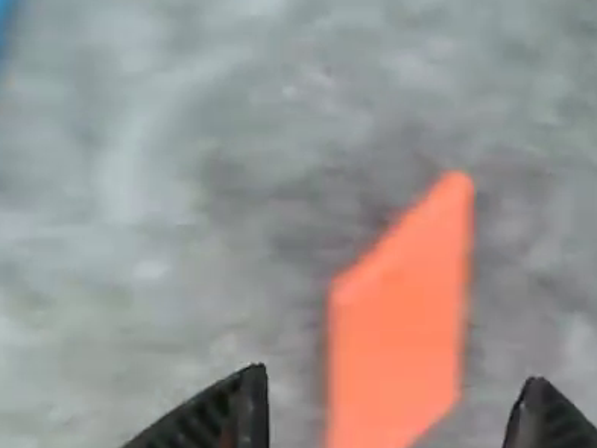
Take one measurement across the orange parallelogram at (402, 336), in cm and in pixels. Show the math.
Actual size ≈ 3.2 cm
Edges: (326, 332), (466, 341)
Apparent size = √((466 - 326)² + (341 - 332)²) = 140 px
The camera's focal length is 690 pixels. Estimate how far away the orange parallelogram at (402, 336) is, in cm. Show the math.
Depth = focal length · actual size / apparent size = 690 · 3.2 / 140 = 15.8 cm
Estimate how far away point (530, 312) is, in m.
0.152
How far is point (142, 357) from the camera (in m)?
0.148
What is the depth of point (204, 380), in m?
0.151
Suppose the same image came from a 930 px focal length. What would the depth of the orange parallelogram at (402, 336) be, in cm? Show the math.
Depth = focal length · actual size / apparent size = 930 · 3.2 / 140 = 21.3 cm
